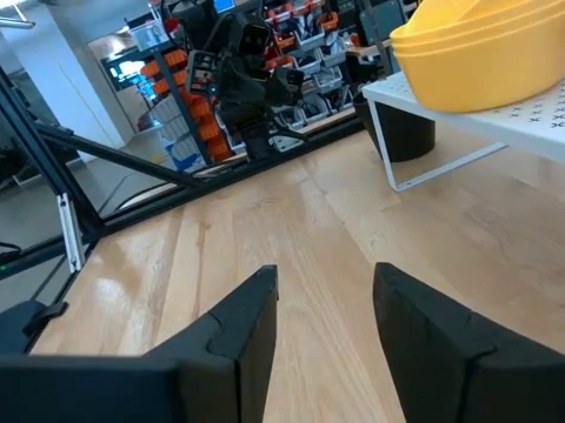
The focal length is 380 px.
The estimated depth of the yellow bowls at 485,53 from the camera is 22.2 centimeters.
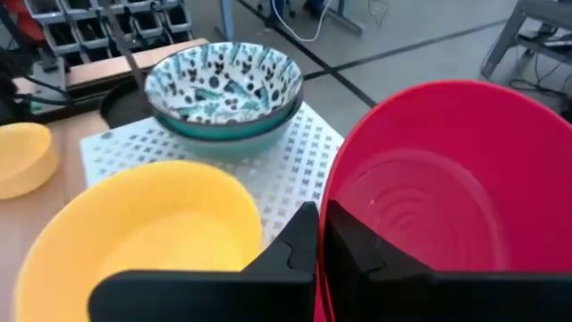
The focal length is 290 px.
The estimated depth of the white perforated rack at 295,170 from the camera is 25.2 centimeters.
